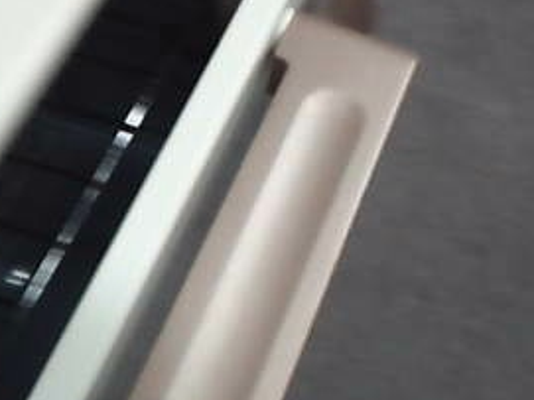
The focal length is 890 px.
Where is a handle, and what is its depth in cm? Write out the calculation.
Position in the image: (223, 359)
Edge pixels: (211, 227), (329, 276)
Apparent size = √((329 - 211)² + (276 - 227)²) = 128 px
True size ≈ 2.0 cm
Depth = focal length · true size / apparent size = 890 · 2.0 / 128 = 13.9 cm
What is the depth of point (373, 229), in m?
0.359
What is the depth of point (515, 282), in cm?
34.0
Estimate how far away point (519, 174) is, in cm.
36.3
